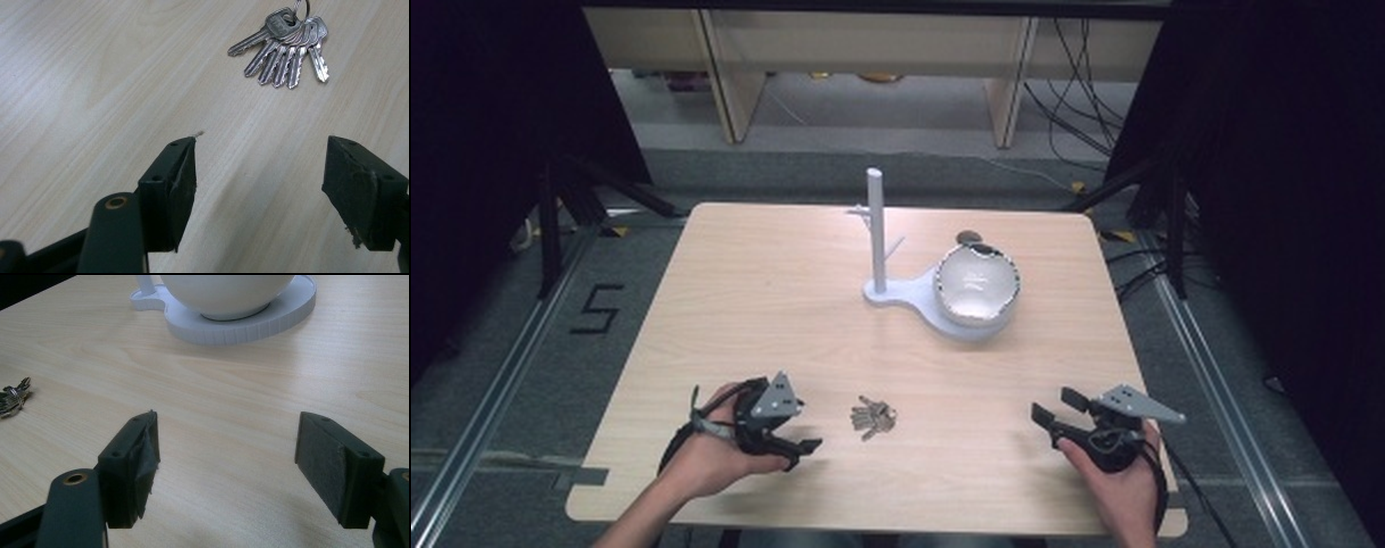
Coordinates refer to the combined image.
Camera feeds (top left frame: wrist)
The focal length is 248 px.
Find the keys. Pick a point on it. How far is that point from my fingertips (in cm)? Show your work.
Where the fingertips would meet: pixel (261, 152), depth ≈ 11.4 cm
Keys: pixel (288, 48), depth ≈ 16.7 cm
Ahead = object depth - fingertip depth = 16.7 - 11.4 = 5.3 cm
Right of the fingertips ≈ 2.2 cm
Down from the fingertips ≈ -6.7 cm
Distance = sqrt(ahead^2 + right^2 + down^2) = sqrt(5.3^2 + 2.2^2 + (-6.7)^2) = 8.8 cm
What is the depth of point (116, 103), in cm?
16.1
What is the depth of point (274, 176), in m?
0.137
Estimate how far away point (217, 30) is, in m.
0.179
